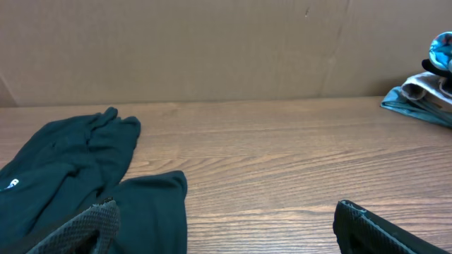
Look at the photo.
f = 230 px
Query: In order to align with the black cloth at column 66, row 169, should the arm translate left or right?
Result: left
Query: Given the gripper's current pointing direction, how far ahead of the fingertips is the black cloth at column 66, row 169 (m)? Leave out the unit.
Result: 0.195
